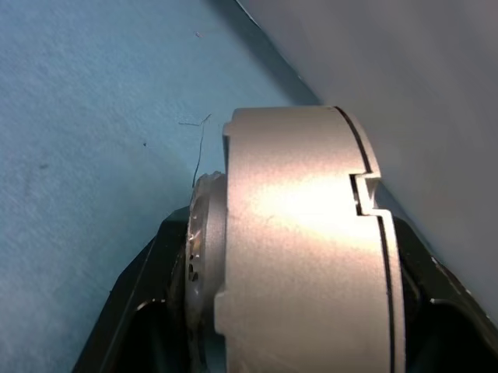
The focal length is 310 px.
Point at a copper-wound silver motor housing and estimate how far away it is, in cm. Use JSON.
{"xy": [292, 276], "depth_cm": 5.8}
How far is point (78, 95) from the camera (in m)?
0.121
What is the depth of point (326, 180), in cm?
6.5
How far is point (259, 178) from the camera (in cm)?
6.5
